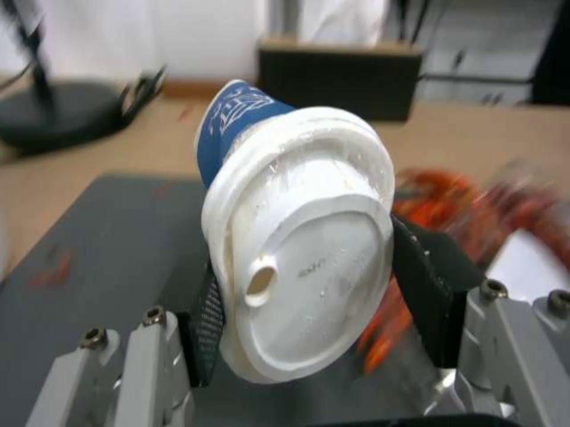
* **lens-to-surface at (541, 204) distance:** 21.8 centimetres
* **lens-to-tilted cup at (303, 238) distance:** 9.6 centimetres
* **lens-to-surface at (356, 72) distance:** 39.2 centimetres
* **lens-to-surface at (234, 284) distance:** 9.8 centimetres
* **lens-to-surface at (431, 54) distance:** 232.5 centimetres
* **lens-to-surface at (67, 336) distance:** 17.9 centimetres
